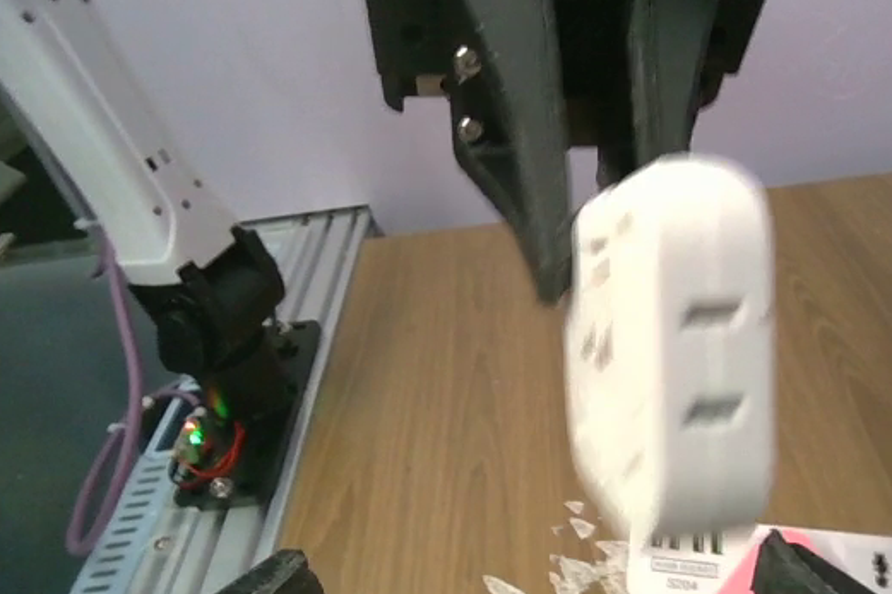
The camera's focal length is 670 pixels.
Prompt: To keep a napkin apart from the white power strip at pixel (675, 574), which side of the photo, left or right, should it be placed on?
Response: left

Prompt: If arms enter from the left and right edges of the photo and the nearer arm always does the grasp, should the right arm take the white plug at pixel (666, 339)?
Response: yes

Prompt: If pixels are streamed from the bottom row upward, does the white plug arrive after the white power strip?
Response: yes

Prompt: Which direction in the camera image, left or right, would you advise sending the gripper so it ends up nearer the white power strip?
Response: right

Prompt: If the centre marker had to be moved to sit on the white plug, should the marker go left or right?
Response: right

